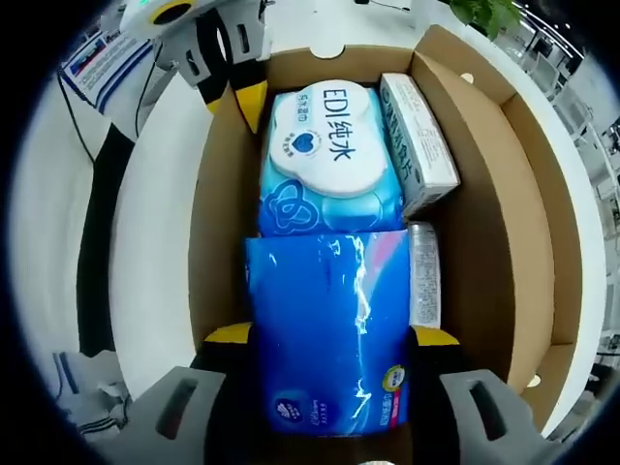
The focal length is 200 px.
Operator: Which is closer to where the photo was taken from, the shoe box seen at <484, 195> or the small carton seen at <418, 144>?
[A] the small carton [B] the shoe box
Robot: [B]
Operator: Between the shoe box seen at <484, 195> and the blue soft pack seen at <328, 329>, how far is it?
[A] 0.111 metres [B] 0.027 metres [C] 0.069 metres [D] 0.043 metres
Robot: [A]
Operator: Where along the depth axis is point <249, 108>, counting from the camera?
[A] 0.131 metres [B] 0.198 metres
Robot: [A]
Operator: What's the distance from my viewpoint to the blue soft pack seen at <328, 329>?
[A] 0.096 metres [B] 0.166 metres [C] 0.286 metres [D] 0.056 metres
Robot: [A]
